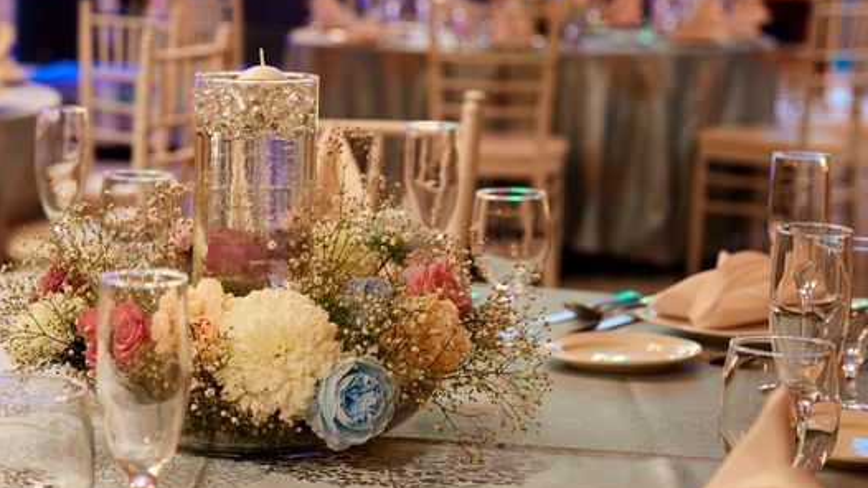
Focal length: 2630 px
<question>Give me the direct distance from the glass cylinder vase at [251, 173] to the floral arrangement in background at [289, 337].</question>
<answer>~0.15 m</answer>
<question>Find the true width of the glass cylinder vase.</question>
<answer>~0.09 m</answer>
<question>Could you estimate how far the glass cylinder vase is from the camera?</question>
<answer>~1.89 m</answer>
